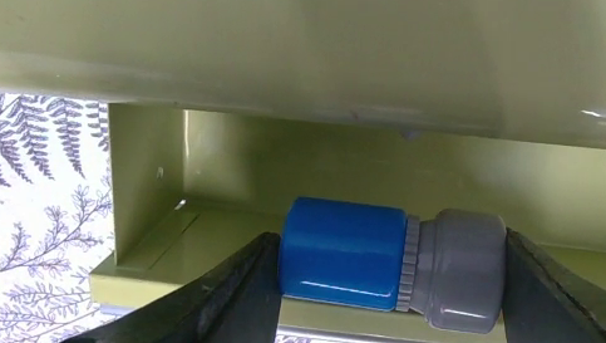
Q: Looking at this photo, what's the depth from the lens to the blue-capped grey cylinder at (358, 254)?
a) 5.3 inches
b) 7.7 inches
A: a
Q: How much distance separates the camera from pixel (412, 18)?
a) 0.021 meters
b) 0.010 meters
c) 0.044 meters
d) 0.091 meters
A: d
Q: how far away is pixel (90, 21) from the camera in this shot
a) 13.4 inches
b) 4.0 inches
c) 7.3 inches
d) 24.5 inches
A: b
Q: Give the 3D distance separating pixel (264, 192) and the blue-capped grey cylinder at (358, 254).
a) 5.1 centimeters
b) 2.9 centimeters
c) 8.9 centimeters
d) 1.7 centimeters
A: c
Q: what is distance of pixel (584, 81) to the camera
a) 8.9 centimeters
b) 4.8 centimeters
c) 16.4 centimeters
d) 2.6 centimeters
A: a
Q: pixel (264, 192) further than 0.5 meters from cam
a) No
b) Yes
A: a
